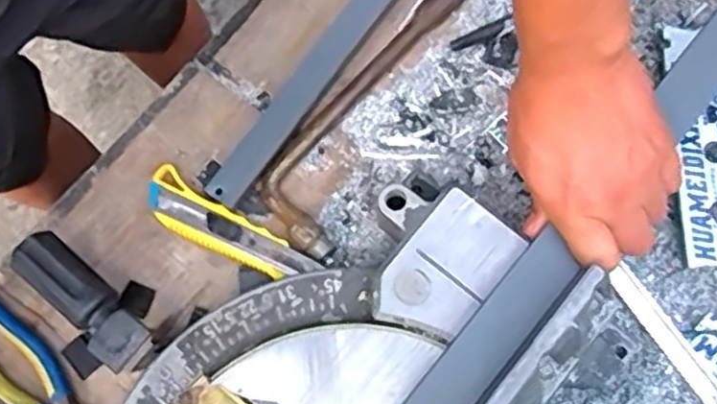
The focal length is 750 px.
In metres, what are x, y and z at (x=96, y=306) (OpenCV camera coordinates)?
(-0.191, 0.076, 0.549)

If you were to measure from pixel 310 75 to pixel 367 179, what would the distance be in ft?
0.338

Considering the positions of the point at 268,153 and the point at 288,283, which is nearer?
the point at 288,283

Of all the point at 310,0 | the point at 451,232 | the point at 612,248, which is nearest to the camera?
the point at 612,248

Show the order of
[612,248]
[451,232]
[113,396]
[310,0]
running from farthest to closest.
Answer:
[310,0]
[113,396]
[451,232]
[612,248]

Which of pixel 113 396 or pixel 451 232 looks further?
pixel 113 396

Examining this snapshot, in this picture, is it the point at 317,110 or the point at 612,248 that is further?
the point at 317,110

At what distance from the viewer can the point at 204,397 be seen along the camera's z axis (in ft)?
1.710

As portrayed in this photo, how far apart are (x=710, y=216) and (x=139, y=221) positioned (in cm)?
45.7

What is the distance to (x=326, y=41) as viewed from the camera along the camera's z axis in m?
0.644

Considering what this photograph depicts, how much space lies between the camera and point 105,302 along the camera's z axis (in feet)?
1.830

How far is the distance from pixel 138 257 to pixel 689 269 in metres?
0.445

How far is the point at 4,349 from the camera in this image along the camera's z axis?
59.0 centimetres

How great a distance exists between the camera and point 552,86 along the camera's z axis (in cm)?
45.4

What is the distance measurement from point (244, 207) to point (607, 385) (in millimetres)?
321

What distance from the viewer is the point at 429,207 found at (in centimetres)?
54.4

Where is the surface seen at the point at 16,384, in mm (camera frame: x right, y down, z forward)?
(-264, 141, 582)

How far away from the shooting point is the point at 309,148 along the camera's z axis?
24.32 inches

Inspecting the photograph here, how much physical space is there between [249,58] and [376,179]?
5.85 inches

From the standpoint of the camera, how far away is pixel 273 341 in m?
0.520

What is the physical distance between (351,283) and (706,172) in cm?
30.1

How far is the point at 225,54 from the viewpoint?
25.07 inches

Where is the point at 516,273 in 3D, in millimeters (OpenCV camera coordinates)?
(110, 49, 513)
